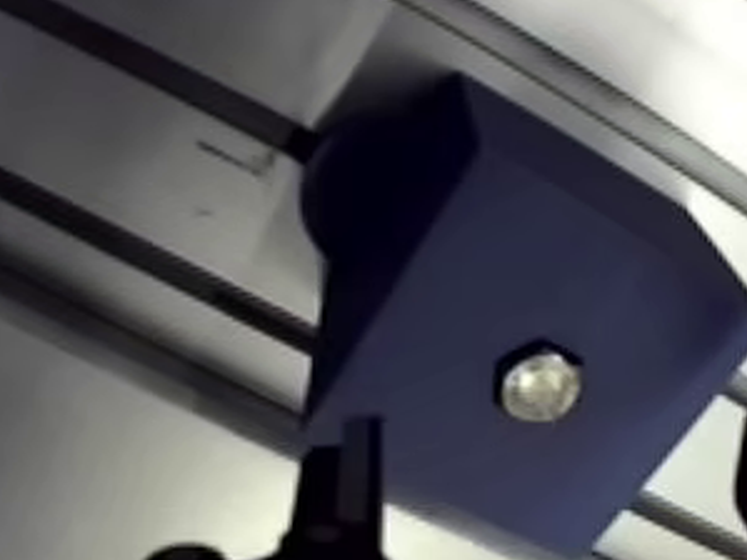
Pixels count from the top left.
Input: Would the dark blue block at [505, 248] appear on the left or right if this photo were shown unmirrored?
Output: Right
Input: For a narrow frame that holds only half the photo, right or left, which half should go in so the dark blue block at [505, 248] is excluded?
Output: Left
